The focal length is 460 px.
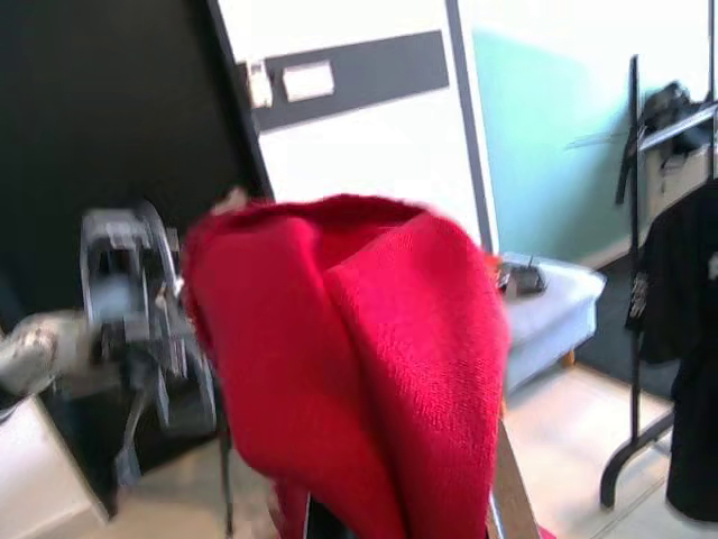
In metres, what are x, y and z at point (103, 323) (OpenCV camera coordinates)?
(-0.199, 0.048, 0.356)

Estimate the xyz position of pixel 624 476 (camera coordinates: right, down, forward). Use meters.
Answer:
(0.600, 0.484, 1.021)

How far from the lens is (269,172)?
1463mm

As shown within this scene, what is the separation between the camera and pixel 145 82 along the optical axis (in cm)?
124.0

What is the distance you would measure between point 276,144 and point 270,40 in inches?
11.70

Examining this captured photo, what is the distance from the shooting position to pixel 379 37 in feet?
4.954

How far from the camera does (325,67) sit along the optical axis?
145.2cm

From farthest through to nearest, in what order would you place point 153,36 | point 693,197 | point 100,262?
point 153,36
point 693,197
point 100,262

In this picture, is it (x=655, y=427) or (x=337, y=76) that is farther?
(x=337, y=76)

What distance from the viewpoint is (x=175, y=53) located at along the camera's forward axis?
125.5 cm

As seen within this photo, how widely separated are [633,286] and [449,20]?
1.210m

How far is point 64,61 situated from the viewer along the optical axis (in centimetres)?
114.6

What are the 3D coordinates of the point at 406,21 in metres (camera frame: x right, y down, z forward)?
(0.165, -0.811, 1.539)

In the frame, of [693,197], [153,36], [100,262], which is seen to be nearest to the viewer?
[100,262]

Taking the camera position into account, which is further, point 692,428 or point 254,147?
point 254,147

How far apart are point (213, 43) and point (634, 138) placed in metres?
1.095

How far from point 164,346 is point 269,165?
115.3cm

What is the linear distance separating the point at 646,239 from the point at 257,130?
1.081m

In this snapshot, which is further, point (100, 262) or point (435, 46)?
point (435, 46)

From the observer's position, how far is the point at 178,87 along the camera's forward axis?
4.210ft

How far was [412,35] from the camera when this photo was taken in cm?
156.6

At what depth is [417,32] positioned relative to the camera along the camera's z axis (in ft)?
5.156

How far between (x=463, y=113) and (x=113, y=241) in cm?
164.1
